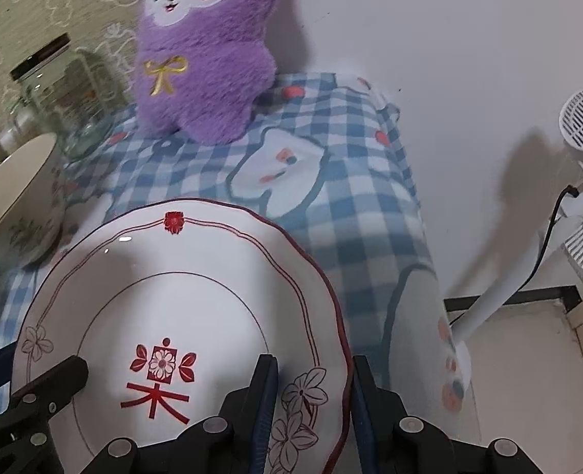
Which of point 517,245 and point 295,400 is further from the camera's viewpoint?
point 517,245

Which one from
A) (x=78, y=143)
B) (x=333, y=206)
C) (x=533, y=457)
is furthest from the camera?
(x=533, y=457)

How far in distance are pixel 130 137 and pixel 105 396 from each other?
255 millimetres

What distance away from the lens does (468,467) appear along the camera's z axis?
0.176 ft

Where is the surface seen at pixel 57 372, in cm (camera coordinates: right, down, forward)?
(-11.0, 5.7, 10.6)

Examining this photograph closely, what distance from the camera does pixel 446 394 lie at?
11.7cm

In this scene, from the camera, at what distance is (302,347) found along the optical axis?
0.113 m

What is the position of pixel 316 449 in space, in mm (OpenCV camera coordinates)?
(7, 67, 84)

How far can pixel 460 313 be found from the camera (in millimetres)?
849

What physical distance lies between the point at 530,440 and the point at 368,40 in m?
1.044

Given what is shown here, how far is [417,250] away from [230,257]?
9.8cm

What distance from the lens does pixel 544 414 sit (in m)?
0.610

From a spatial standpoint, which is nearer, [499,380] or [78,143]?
[78,143]

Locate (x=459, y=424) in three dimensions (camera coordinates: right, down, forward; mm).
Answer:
(76, 82, 108)

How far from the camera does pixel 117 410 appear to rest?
11.9 cm

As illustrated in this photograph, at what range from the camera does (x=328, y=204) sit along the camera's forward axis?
0.186 m

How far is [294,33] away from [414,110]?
7.02 inches

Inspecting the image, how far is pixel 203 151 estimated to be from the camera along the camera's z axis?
0.804ft

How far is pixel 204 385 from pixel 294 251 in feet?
0.234

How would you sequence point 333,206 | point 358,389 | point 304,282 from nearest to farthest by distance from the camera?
point 358,389, point 304,282, point 333,206

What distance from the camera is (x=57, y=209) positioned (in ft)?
0.611

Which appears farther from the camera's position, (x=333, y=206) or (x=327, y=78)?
(x=327, y=78)

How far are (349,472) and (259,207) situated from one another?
0.154m
